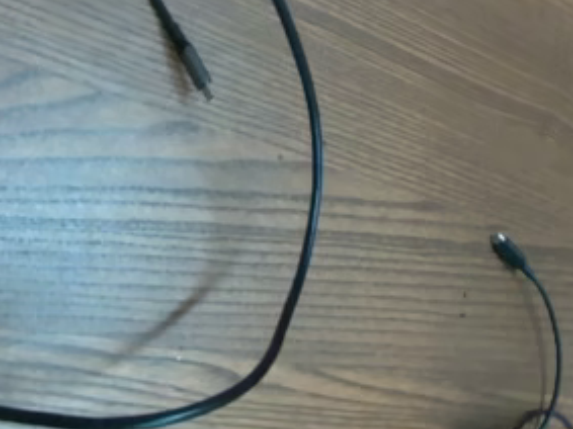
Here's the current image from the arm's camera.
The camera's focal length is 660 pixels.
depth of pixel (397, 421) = 41.8cm.
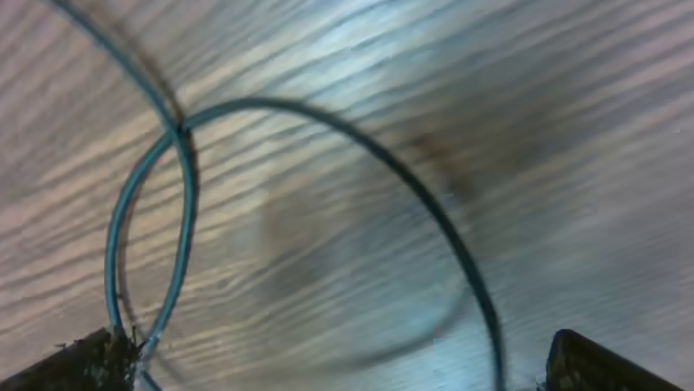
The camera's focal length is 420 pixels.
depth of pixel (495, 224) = 14.5cm.
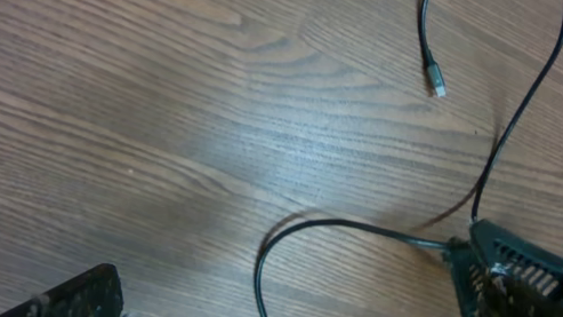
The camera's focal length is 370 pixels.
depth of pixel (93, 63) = 28.1cm.
